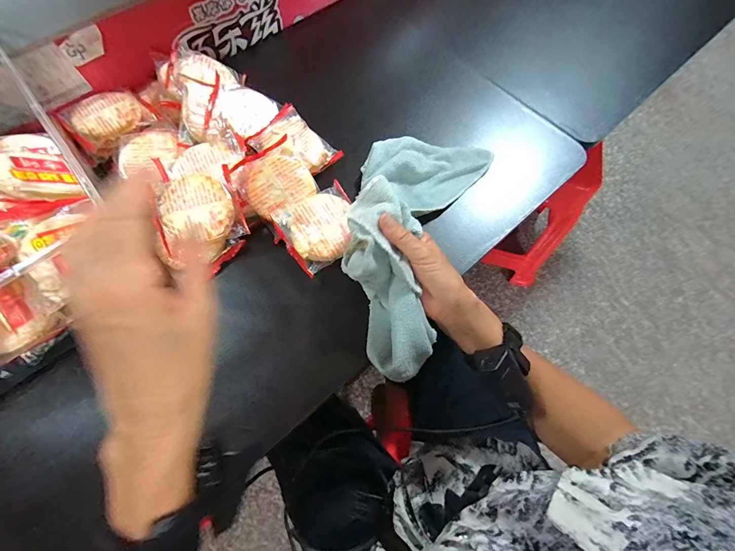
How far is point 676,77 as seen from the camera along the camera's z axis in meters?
1.558

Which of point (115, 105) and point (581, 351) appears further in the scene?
point (581, 351)

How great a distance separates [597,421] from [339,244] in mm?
325

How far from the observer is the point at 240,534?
88.6cm

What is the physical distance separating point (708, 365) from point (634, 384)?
0.272m

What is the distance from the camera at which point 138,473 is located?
7.16 inches

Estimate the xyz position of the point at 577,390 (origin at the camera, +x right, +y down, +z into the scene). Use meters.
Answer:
(0.216, 0.119, 0.340)

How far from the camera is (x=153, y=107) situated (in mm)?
452

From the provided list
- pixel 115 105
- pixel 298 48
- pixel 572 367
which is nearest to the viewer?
pixel 115 105

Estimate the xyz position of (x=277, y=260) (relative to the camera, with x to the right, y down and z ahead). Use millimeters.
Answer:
(-108, -18, 395)

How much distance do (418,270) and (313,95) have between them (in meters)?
0.498

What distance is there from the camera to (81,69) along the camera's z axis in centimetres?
42.0

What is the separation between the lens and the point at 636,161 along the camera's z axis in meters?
1.401

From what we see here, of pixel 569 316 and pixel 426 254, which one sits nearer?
pixel 426 254

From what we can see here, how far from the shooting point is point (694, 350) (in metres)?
1.099

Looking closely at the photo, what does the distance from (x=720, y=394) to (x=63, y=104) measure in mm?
1755

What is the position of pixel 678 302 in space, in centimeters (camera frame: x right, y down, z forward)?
(111.6, 9.6, 118.6)

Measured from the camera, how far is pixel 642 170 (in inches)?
53.97

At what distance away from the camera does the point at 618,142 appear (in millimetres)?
1462

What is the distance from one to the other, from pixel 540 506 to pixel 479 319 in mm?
159

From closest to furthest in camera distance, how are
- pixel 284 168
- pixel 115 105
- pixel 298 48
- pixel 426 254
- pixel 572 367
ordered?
pixel 426 254, pixel 284 168, pixel 115 105, pixel 298 48, pixel 572 367

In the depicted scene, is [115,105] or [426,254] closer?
[426,254]

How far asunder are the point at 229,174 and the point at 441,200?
0.260 metres
